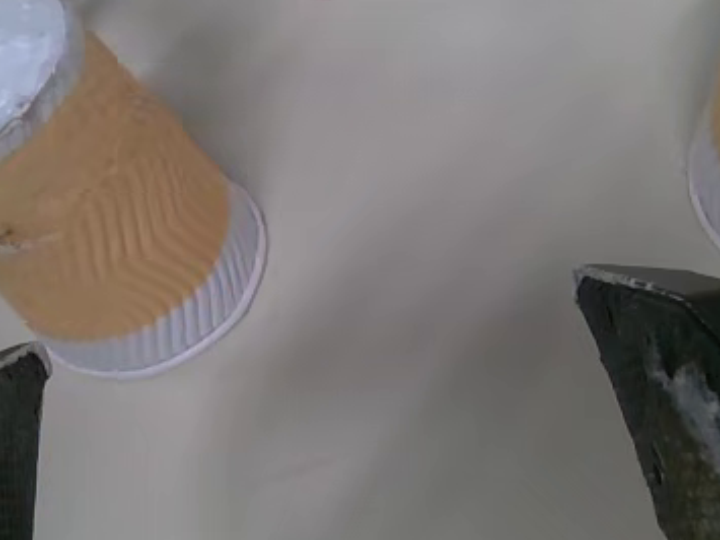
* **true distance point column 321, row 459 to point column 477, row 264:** 2.4 inches
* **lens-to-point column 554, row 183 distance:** 8.4 inches
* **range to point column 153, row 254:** 7.4 inches
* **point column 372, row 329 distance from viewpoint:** 7.8 inches
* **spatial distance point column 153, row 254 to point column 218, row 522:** 2.5 inches
